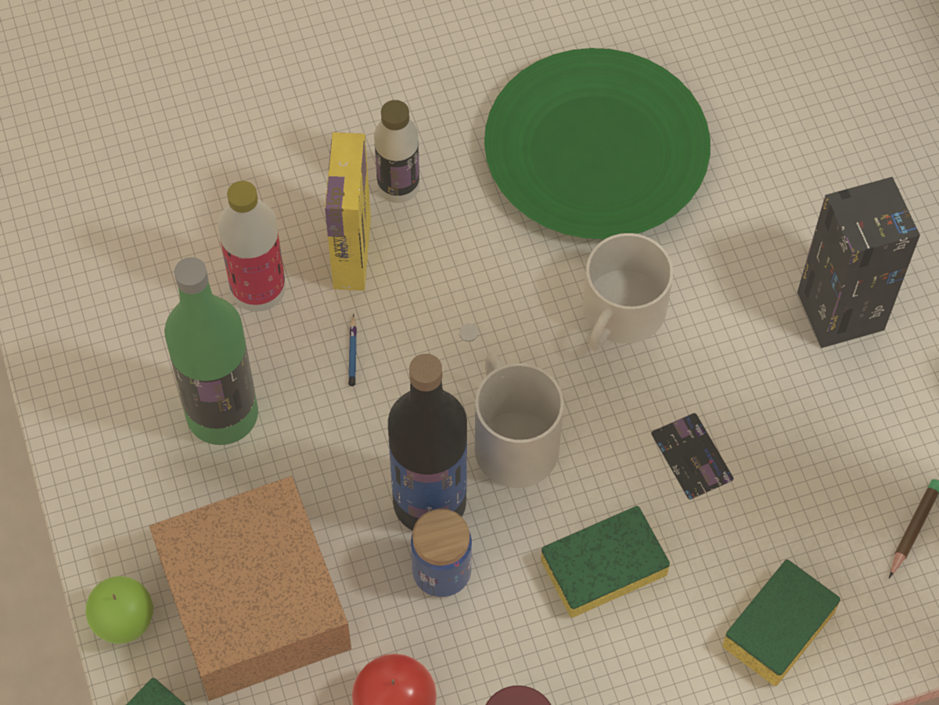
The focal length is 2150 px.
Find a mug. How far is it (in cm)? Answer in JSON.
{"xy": [626, 289], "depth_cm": 232.8}
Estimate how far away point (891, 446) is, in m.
2.248
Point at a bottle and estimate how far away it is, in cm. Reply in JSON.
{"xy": [397, 153], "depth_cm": 229.2}
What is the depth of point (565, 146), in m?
2.412
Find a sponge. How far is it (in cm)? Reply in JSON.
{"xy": [781, 622], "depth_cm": 211.8}
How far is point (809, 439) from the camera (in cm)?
225.2
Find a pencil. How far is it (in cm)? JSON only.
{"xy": [352, 352], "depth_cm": 228.8}
